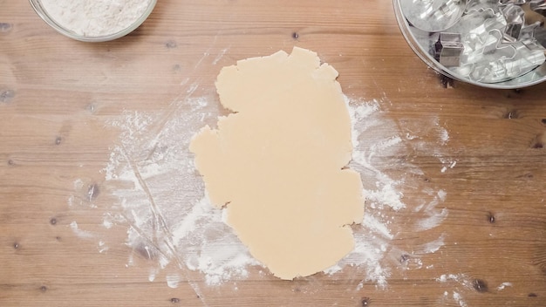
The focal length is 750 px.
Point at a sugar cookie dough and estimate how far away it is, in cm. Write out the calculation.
Position in the image: (283, 161)
Edges: (263, 57), (303, 275)
Size in the image = √((303 − 263)² + (275 − 57)²) = 222 px
Real size ≈ 32.0 cm
Distance from the camera = focal length × real size / size in the image = 750 × 32.0 / 222 = 108.1 cm
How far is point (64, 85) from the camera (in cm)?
109.5
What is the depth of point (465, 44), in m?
1.086
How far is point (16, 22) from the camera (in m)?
1.092
